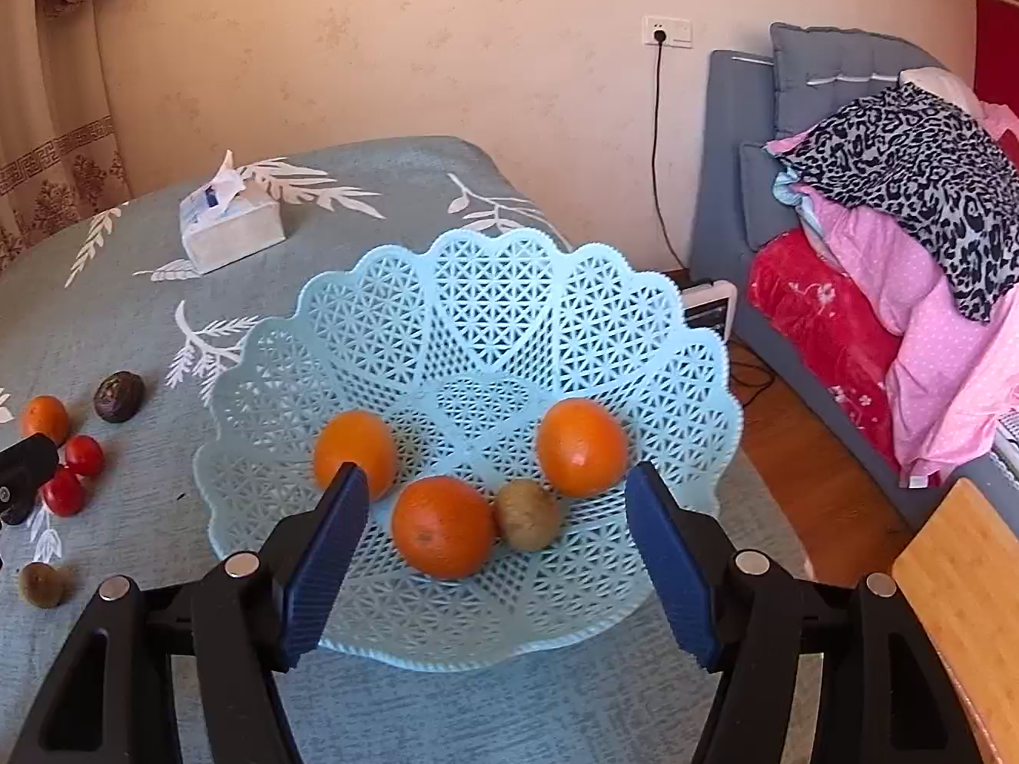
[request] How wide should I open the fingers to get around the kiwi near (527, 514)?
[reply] 1.0 inches
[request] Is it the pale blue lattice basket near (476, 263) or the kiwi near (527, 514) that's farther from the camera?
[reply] The pale blue lattice basket
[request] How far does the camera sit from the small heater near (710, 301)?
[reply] 50.1 inches
